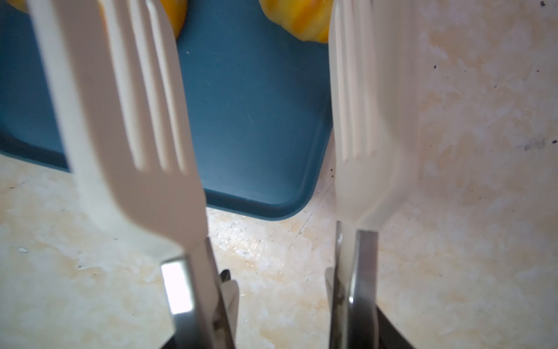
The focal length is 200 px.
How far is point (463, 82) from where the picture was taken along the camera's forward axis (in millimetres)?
170

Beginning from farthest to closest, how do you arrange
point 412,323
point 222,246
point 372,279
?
point 412,323 → point 222,246 → point 372,279

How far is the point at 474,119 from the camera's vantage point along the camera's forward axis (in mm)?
175

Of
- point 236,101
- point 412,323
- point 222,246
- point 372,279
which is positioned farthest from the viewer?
point 412,323

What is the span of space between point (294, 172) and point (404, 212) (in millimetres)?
111

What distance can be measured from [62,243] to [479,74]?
39.3cm

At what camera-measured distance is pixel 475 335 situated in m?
0.207

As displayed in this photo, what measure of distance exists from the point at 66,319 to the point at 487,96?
43.1cm

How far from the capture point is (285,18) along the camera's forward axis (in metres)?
0.132

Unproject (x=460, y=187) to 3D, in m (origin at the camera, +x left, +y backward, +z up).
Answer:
(-0.166, -0.183, -0.015)

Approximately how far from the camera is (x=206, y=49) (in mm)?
151

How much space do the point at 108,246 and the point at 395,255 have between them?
10.53 inches

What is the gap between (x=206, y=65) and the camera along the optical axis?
0.153 m

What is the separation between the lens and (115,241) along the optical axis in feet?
0.578

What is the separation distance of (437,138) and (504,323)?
20.5cm

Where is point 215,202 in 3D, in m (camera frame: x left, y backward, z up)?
(0.057, -0.164, -0.026)

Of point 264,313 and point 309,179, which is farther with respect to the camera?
point 264,313

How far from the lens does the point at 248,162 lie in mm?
166

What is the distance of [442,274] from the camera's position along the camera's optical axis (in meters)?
0.195

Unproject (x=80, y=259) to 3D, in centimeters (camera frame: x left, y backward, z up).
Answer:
(18.4, -17.7, -7.5)

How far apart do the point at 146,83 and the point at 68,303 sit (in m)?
0.252

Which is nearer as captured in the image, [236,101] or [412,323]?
[236,101]

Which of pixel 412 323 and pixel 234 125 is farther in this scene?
pixel 412 323
